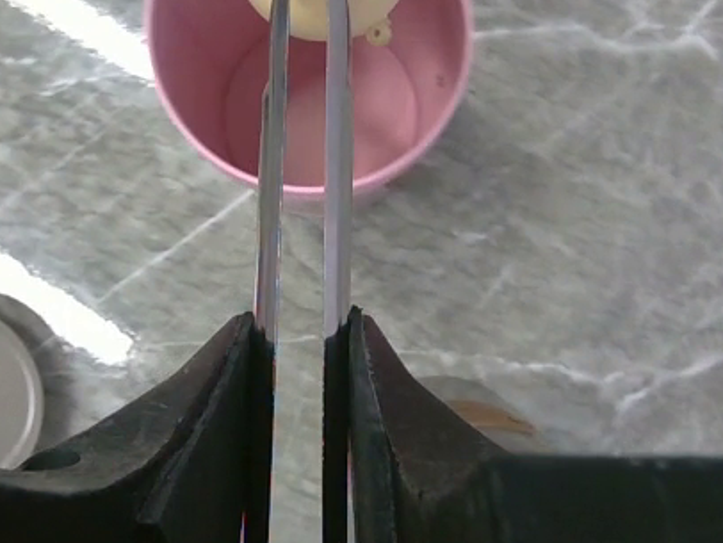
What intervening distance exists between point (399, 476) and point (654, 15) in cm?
38.1

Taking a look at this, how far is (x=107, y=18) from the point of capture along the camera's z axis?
0.371 m

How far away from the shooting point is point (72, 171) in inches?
14.72

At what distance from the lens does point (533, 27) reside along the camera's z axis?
377mm

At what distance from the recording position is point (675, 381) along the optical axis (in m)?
0.387

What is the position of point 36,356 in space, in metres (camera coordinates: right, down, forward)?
(-0.179, 0.047, 0.377)

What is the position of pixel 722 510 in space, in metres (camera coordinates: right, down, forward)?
(0.017, 0.011, 0.034)

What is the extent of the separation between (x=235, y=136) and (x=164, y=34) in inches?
4.75

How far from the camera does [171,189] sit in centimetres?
37.6

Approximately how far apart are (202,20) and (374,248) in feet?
0.520

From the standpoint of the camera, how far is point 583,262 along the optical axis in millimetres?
383

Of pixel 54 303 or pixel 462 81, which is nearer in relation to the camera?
pixel 462 81

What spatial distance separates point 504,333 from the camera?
38.4 cm

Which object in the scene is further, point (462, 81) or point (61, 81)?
point (61, 81)

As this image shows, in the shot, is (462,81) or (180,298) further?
(180,298)

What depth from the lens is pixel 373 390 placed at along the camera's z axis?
10.0cm

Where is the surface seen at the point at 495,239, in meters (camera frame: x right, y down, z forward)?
(0.072, -0.018, 0.381)

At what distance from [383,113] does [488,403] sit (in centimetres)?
16.1

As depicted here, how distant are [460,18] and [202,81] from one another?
0.119 meters

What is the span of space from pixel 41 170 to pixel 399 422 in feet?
1.132

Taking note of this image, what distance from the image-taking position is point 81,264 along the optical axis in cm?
37.6
